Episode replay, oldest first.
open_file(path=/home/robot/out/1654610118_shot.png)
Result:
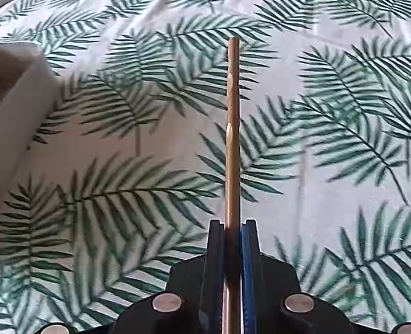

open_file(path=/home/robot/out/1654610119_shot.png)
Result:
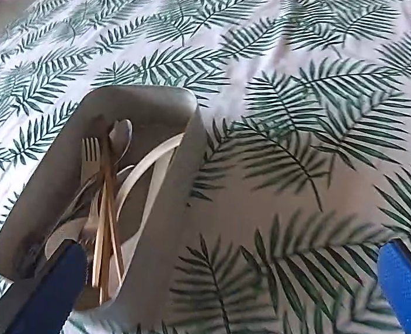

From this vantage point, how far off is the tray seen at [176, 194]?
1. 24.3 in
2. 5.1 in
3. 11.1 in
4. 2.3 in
3.
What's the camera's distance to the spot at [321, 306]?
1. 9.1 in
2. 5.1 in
1.
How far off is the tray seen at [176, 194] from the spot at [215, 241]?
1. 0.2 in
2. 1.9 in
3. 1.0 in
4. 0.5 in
2.
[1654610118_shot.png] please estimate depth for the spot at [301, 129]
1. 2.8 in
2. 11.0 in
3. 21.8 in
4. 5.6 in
2.
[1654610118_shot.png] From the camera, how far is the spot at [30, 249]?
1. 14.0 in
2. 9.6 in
2.
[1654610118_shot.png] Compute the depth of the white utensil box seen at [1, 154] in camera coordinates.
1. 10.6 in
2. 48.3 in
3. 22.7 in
1.
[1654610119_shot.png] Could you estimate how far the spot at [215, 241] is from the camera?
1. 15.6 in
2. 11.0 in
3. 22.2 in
2.
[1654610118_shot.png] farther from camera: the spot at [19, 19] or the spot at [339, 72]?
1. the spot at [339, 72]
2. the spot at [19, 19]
2.
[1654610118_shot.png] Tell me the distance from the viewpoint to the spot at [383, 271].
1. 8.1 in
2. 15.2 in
1.
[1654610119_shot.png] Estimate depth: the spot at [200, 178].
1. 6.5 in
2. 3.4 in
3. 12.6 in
3.
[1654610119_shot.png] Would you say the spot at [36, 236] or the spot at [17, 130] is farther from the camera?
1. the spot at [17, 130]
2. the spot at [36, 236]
1.
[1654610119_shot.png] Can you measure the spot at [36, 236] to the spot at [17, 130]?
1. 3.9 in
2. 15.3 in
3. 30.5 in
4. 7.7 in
4.
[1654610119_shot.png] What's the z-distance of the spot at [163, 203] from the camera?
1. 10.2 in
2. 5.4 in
1.
